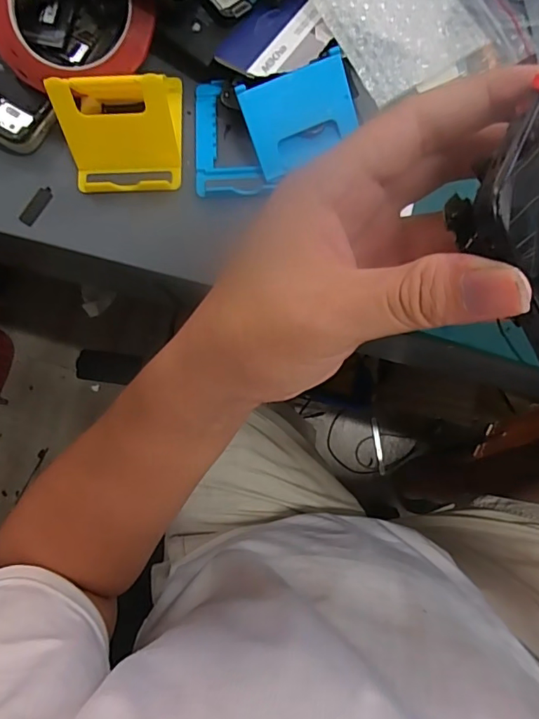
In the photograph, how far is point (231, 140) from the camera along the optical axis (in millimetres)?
332

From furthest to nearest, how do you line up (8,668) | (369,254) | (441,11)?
(441,11) > (8,668) > (369,254)

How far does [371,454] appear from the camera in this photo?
3.266ft

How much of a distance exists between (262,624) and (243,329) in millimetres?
187

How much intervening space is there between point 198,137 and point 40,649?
12.44 inches

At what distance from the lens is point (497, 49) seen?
32.1 centimetres

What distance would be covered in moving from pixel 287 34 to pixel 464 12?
119 mm

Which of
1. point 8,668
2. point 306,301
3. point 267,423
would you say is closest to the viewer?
point 306,301

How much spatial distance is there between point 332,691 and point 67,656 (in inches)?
5.16

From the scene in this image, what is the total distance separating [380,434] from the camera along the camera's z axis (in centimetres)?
100.2

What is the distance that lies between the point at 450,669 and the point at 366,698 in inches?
3.35

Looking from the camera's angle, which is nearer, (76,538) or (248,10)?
(76,538)

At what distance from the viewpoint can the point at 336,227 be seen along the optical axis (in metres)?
0.177

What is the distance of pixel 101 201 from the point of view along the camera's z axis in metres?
0.325

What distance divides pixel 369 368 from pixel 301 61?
1.759 ft

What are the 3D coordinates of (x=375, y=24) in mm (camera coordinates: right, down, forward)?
(67, -212, 303)

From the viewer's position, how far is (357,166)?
0.172 m

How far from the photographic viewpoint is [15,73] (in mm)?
317

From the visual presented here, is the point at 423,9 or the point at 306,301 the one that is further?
the point at 423,9

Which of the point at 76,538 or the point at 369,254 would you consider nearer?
the point at 369,254

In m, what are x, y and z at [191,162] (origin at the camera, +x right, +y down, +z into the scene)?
(-0.053, -0.135, 0.327)

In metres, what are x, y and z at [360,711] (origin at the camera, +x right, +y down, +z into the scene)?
(0.041, 0.158, 0.215)

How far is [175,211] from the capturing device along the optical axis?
0.323 m
